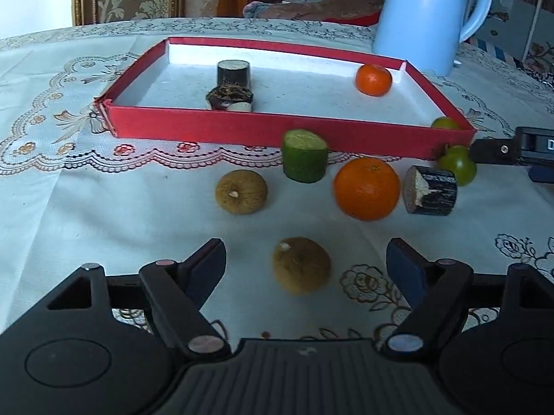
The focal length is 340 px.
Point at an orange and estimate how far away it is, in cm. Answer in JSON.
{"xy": [367, 187], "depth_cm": 20.6}
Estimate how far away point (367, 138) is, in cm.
27.1
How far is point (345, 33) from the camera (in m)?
0.68
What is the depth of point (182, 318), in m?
0.07
